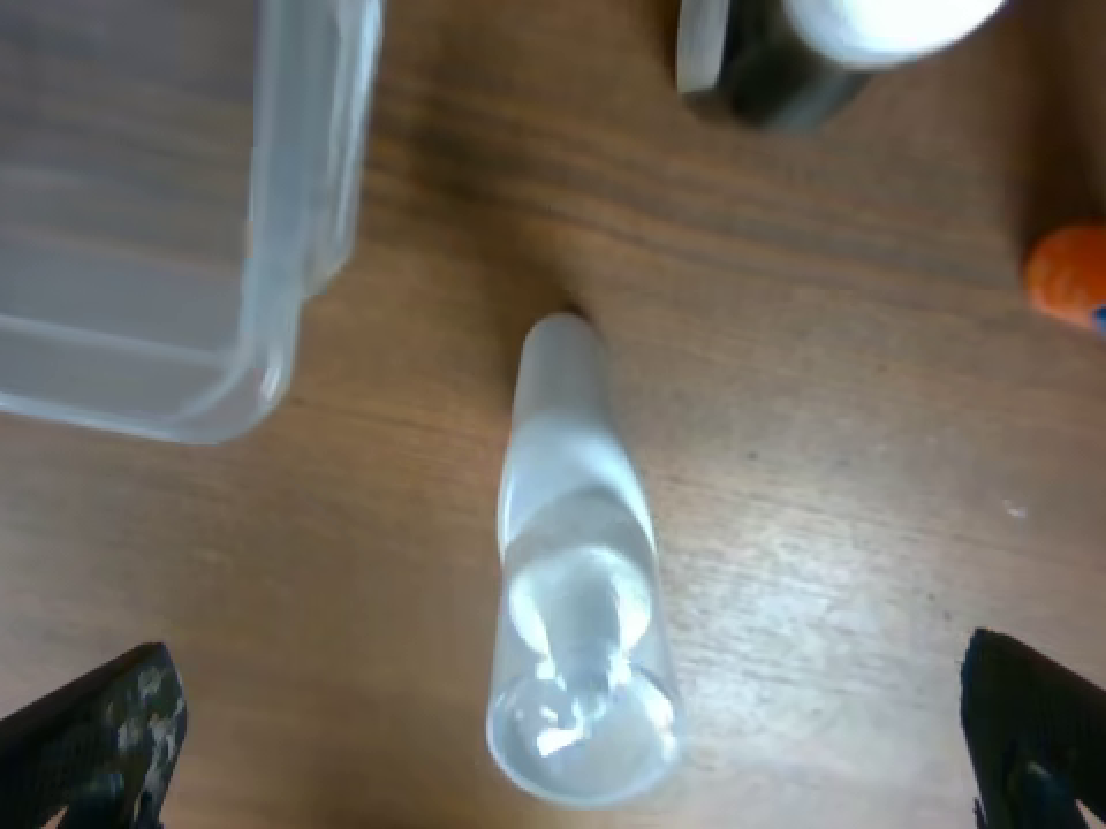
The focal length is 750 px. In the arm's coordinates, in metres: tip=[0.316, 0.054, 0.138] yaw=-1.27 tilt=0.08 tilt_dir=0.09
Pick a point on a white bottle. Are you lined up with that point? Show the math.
White bottle: pixel (586, 703)
Spot straight below the gripper: (538, 547)
Error right in the picture ≈ 0.007 m
Error up in the picture ≈ -0.016 m
Picture right, in the arm's axes = (cos(yaw), sin(yaw)) = (cos(-1.27), sin(-1.27)) = (0.296, -0.955)
Picture up, in the arm's axes = (-sin(yaw), cos(yaw)) = (0.955, 0.296)
Move = error right × picture right + error up × picture up = 0.007 × (0.296, -0.955) + (-0.016) × (0.955, 0.296) = (-0.013, -0.011) m
Target = tip + move = (0.316, 0.054) + (-0.013, -0.011) = (0.303, 0.043) m
Distance to move = √((-0.013)² + (-0.011)²) = 0.017 m
Lined up (within 0.02 m)? 0.017 < 0.02, so yes
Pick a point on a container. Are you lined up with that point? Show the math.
Container: pixel (84, 153)
Spot straight below the gripper: (538, 547)
Error right in the picture ≈ -0.131 m
Error up in the picture ≈ 0.061 m
Picture right, in the arm's axes = (cos(yaw), sin(yaw)) = (cos(-1.27), sin(-1.27)) = (0.296, -0.955)
Picture up, in the arm's axes = (-sin(yaw), cos(yaw)) = (0.955, 0.296)
Move = error right × picture right + error up × picture up = -0.131 × (0.296, -0.955) + 0.061 × (0.955, 0.296) = (0.019, 0.143) m
Target = tip + move = (0.316, 0.054) + (0.019, 0.143) = (0.335, 0.197) m
Distance to move = √(0.019² + 0.143²) = 0.144 m
Lined up (within 0.02 m)? 0.144 ≥ 0.02, so no
